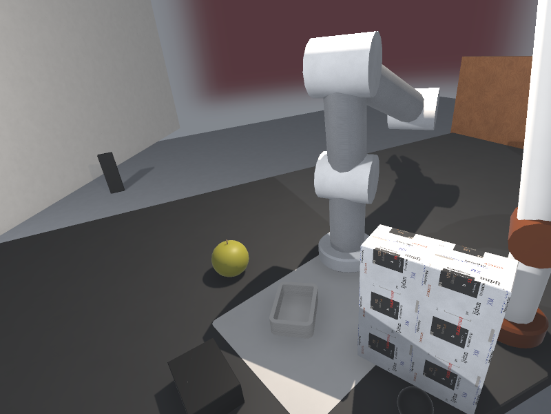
Query: How far is the spot at pixel (337, 201) from me, looking through this camera (centimeters)?
Result: Its depth is about 64.1 centimetres.
Query: Is the box at (206, 381) out past 20 centimetres from the camera? (yes/no)
Result: Yes.
Query: Which of the spot at pixel (200, 410) and the spot at pixel (534, 319) is the camera farther from?
Result: The spot at pixel (534, 319).
Query: how far away is the spot at pixel (319, 217) from the camera in this shot
I need it in centimeters.
Result: Roughly 90.7 centimetres.
Query: is the camera less than 100 centimetres away from the spot at pixel (545, 385)
(yes/no)
Result: Yes.
Query: Please tell me the depth of the spot at pixel (364, 198) as seen from the camera. I need it in centimeters.
Result: Somewhere near 60.2 centimetres.
Query: Estimate the camera's range to the spot at pixel (313, 332). I need it in centimeters.
Result: Depth: 55.1 centimetres.
